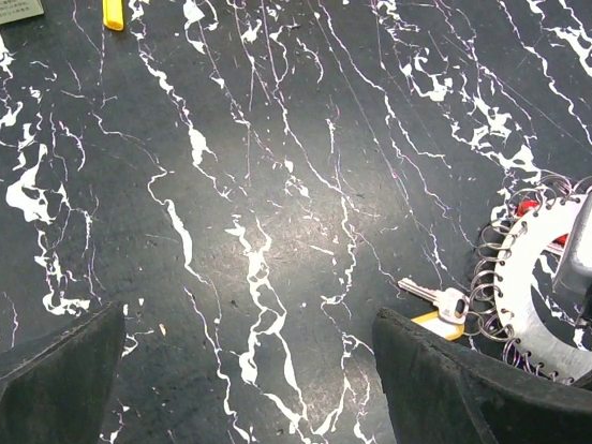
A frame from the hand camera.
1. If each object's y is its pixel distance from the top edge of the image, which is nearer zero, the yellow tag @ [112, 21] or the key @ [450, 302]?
The yellow tag
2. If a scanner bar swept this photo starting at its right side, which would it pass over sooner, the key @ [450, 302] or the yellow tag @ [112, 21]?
The key
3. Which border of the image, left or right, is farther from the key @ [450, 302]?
Left
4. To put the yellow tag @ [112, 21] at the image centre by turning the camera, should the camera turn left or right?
Left
